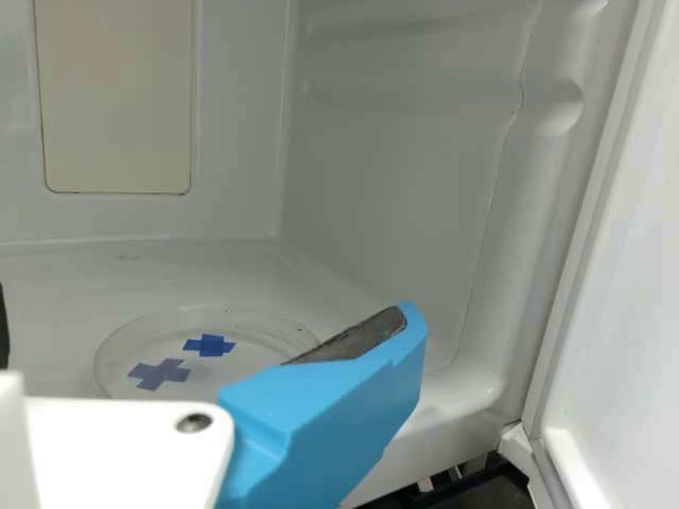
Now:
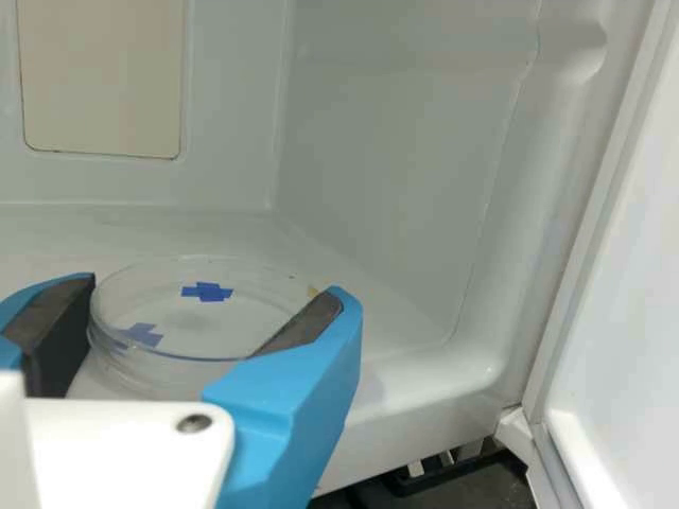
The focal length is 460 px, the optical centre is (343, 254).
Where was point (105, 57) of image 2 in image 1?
[119, 103]
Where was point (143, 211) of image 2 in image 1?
[157, 244]
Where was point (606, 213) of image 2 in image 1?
[587, 250]
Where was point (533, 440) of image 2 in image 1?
[532, 454]
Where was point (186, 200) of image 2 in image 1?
[196, 232]
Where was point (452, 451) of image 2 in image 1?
[459, 466]
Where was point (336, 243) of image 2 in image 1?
[341, 269]
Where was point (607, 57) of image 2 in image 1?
[583, 111]
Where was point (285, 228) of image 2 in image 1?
[292, 255]
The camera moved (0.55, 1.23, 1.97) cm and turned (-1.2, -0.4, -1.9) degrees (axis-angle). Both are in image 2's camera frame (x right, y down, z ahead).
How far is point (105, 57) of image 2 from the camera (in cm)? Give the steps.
Same point in image 1: (119, 103)
Lens distortion: small
With the camera's turn undone = (119, 103) rotated by (1.2, 0.4, 1.9) degrees = (127, 85)
Disparity in y = 85 - 57 = 28 px
Pixels from centre = 85 - 254 = -169 px
Depth = (focal length * move down - pixels from centre * move ahead) / disparity = (460 * 1.23 - (-169) * 1.97) / 28 = (565.8 - (-332.93)) / 28 = 898.73 / 28 = 32.1 cm
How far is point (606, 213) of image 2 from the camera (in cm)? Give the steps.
Same point in image 1: (587, 250)
Lens distortion: small
With the camera's turn undone = (587, 250) rotated by (1.2, 0.4, 1.9) degrees = (591, 249)
Disparity in y = 249 - 213 = 36 px
Pixels from centre = 249 - 254 = -5 px
Depth = (focal length * move down - pixels from centre * move ahead) / disparity = (460 * 1.23 - (-5) * 1.97) / 36 = (565.8 - (-9.85)) / 36 = 575.65 / 36 = 16.0 cm
